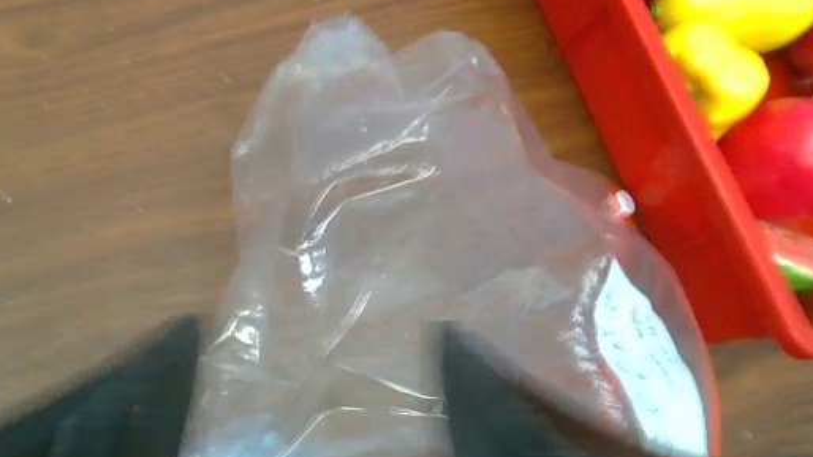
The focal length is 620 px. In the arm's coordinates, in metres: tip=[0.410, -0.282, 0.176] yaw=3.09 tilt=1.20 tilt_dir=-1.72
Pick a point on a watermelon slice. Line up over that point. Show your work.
Watermelon slice: pixel (804, 260)
Going straight down, the gripper lands at: (248, 393)
Error right in the picture ~ 0.326 m
Error up in the picture ~ 0.084 m
Picture right, in the arm's axes = (cos(yaw), sin(yaw)) = (cos(3.09), sin(3.09)) = (-0.999, 0.052)
Picture up, in the arm's axes = (-sin(yaw), cos(yaw)) = (-0.052, -0.999)
Move = error right * picture right + error up * picture up = 0.326 * (-0.999, 0.052) + 0.084 * (-0.052, -0.999) = (-0.330, -0.067) m
New position = tip + move = (0.410, -0.282) + (-0.330, -0.067) = (0.080, -0.349) m
Distance to move = sqrt((-0.330)**2 + (-0.067)**2) = 0.337 m
Lined up before the move (within 0.02 m)? 0.337 >= 0.02, so no
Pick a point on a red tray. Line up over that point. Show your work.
Red tray: pixel (698, 220)
Going straight down, the gripper lands at: (248, 393)
Error right in the picture ~ 0.236 m
Error up in the picture ~ 0.094 m
Picture right, in the arm's axes = (cos(yaw), sin(yaw)) = (cos(3.09), sin(3.09)) = (-0.999, 0.052)
Picture up, in the arm's axes = (-sin(yaw), cos(yaw)) = (-0.052, -0.999)
Move = error right * picture right + error up * picture up = 0.236 * (-0.999, 0.052) + 0.094 * (-0.052, -0.999) = (-0.241, -0.082) m
New position = tip + move = (0.410, -0.282) + (-0.241, -0.082) = (0.169, -0.364) m
Distance to move = sqrt((-0.241)**2 + (-0.082)**2) = 0.255 m
Lined up before the move (within 0.02 m)? 0.255 >= 0.02, so no
